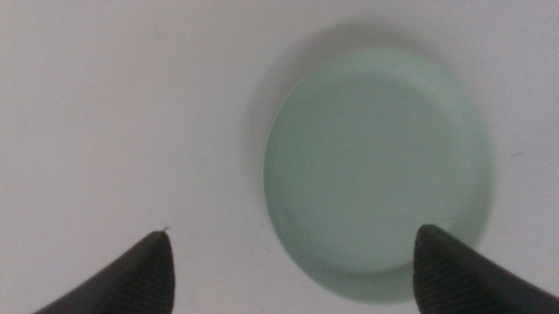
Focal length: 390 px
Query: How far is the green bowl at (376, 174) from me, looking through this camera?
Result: About 31.4 cm
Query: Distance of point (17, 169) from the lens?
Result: About 26.2 cm
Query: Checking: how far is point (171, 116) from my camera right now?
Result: About 28.5 cm
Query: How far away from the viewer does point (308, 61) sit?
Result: About 31.2 cm
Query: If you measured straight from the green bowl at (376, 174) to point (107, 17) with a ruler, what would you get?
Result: About 22.9 cm
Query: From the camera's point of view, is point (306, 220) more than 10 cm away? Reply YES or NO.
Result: YES
